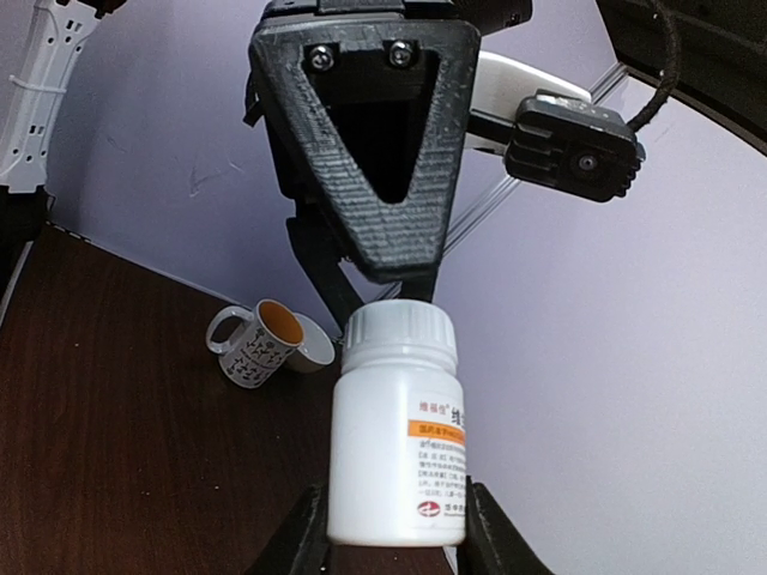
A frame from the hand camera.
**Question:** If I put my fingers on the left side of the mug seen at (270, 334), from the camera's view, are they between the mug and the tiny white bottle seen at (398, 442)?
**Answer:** no

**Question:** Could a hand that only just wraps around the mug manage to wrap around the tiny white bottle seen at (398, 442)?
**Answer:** yes

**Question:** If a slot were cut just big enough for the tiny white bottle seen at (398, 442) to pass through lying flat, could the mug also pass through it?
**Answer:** no

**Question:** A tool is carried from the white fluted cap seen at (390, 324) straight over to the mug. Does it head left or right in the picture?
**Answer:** left

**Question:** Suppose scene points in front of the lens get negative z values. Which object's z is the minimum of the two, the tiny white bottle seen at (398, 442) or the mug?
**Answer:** the mug

